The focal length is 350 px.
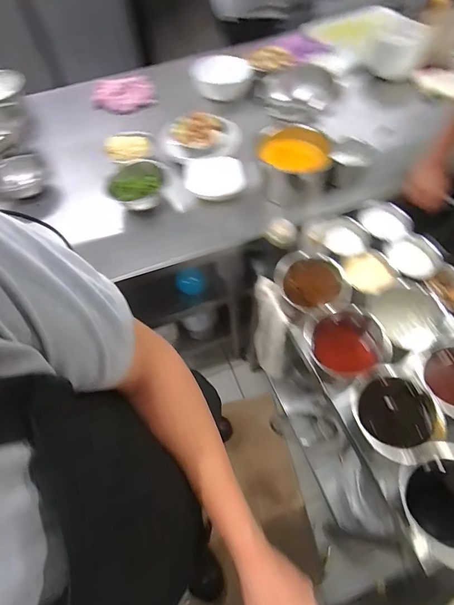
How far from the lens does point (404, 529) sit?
25.62 inches

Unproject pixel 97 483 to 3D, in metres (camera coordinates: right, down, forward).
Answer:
(-0.134, 0.188, 0.360)

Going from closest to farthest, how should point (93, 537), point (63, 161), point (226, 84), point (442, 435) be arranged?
point (93, 537) → point (442, 435) → point (63, 161) → point (226, 84)

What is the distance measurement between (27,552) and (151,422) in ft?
0.698

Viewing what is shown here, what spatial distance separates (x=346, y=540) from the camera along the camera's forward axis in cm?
121.7

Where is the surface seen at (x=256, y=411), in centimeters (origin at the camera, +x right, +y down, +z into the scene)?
(12.5, 45.8, 145.2)

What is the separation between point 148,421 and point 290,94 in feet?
3.578

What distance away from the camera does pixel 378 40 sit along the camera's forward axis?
1.133m

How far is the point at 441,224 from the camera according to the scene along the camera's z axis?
4.248 feet

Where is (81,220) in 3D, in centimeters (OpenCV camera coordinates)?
(-39.9, -22.5, 95.1)

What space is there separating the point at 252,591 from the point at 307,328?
454 millimetres

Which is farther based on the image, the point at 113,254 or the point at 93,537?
the point at 113,254

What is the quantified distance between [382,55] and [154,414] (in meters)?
1.368

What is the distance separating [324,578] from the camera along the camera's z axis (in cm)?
119.8

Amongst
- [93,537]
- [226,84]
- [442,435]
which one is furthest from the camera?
[226,84]

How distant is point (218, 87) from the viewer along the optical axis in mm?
1207

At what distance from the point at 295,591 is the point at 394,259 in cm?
71.3

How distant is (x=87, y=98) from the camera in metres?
1.275

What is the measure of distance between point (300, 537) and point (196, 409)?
1199 mm

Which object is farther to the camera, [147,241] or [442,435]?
[147,241]

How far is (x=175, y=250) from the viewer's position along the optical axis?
39.29 inches

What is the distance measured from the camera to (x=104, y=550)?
33.3 centimetres
